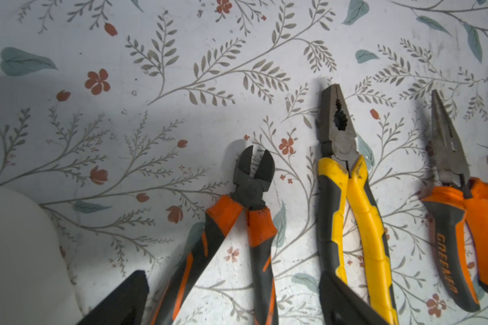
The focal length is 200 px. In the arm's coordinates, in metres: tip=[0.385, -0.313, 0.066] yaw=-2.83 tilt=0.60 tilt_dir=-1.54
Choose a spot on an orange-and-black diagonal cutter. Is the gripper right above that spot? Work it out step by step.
Orange-and-black diagonal cutter: at (250, 187)
Spot straight below the gripper: (219, 249)
Error right in the picture ≈ 0.020 m
Error up in the picture ≈ 0.042 m
Picture right, in the arm's axes = (cos(yaw), sin(yaw)) = (cos(-2.83), sin(-2.83)) = (-0.952, -0.307)
Picture up, in the arm's axes = (-sin(yaw), cos(yaw)) = (0.307, -0.952)
Move = error right * picture right + error up * picture up = 0.020 * (-0.952, -0.307) + 0.042 * (0.307, -0.952) = (-0.006, -0.046) m
Goal = tip + move = (0.385, -0.313) + (-0.006, -0.046) = (0.379, -0.359) m
Distance to move = sqrt((-0.006)^2 + (-0.046)^2) = 0.046 m
Lined up (within 0.02 m)? 0.046 >= 0.02, so no
